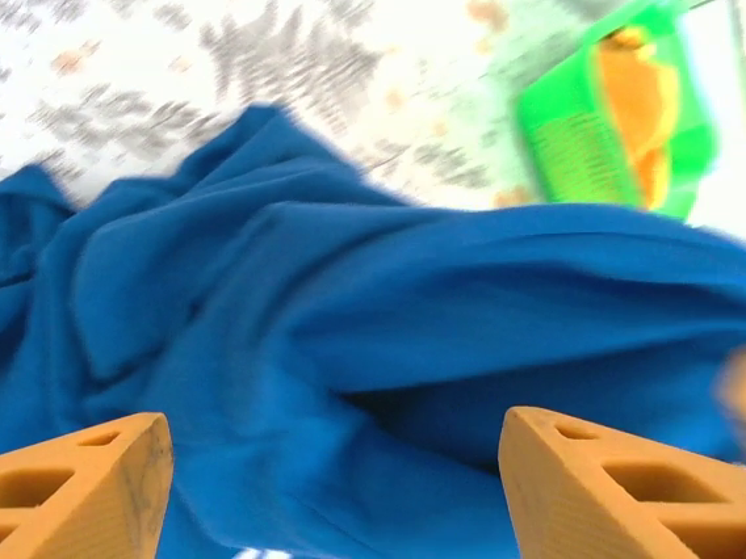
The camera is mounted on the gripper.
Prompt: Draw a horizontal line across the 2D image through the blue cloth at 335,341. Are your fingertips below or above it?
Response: Below

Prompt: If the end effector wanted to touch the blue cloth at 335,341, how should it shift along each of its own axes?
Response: 0.1 centimeters to the right, 2.9 centimeters down and 6.8 centimeters forward

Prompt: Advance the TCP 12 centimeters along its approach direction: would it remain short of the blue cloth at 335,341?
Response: No

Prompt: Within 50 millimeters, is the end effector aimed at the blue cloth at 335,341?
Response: Yes

